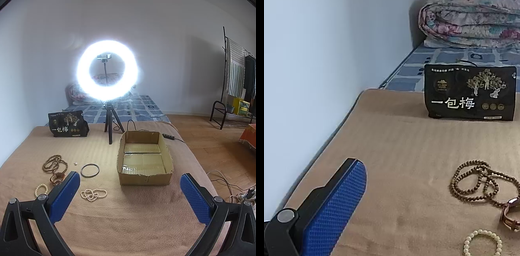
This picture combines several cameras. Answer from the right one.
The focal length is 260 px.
**Please tell me whether the watch at 519,214 or the tan blanket at 406,151 is farther from the camera. Answer in a sentence.**
I'd go with the tan blanket.

**what's the real distance the tan blanket at 406,151 to the folded quilt at 481,19
Tell me briefly.**
95.5 cm or so.

**Is the camera more than 200 cm away from the spot at pixel 460,14? Answer yes or no.**
No.

**Let me know the depth of the folded quilt at 481,19. Answer in a sentence.**
That's 117.6 cm.

**Find the depth of the spot at pixel 475,27. Answer in a sentence.**
It's about 120.7 cm away.

**Tell me: the spot at pixel 475,218 or the black printed bag at 471,98, which is nearer the camera? Answer in a sentence.**
I'd say the spot at pixel 475,218.

**Camera-to-spot at pixel 353,145 range? Tell me briefly.**
Approximately 61.9 cm.

**Any idea how far the black printed bag at 471,98 is from the watch at 519,214? Answer in a sentence.**
I'd say 34.0 cm.

